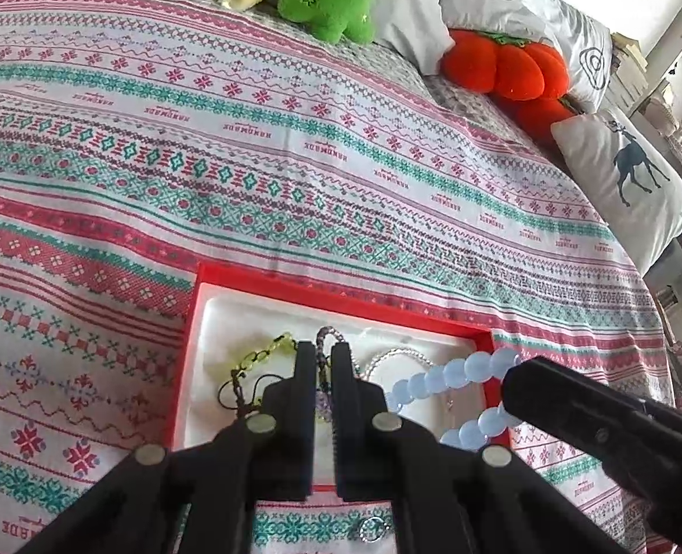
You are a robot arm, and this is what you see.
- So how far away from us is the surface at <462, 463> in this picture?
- Estimated at 69 mm.
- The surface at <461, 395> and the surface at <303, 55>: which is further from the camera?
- I think the surface at <303, 55>.
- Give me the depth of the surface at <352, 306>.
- It's 182 mm away.
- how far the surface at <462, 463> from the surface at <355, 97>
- They're about 351 mm apart.
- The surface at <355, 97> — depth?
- 337 mm or so.
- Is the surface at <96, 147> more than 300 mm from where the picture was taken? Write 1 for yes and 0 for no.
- 0
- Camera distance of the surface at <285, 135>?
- 281 mm or so.
